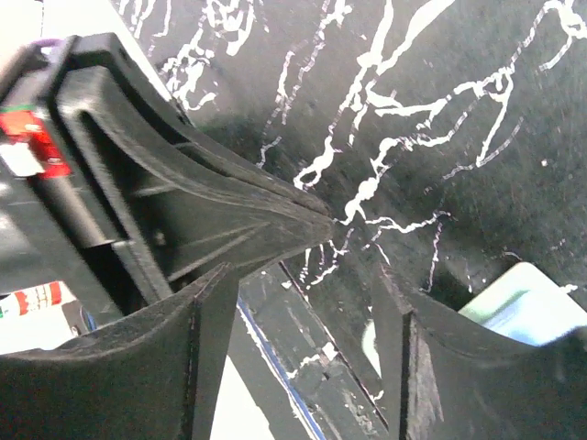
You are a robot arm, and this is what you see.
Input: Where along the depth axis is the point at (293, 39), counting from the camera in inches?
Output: 9.1 inches
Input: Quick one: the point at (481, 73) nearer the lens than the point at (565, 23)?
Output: no
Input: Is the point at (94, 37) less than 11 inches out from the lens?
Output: yes
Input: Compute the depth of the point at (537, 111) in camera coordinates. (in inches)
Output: 5.9 inches
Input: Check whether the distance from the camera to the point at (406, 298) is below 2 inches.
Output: no
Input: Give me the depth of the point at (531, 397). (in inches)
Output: 1.7 inches
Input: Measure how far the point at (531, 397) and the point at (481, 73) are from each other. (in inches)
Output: 6.0 inches
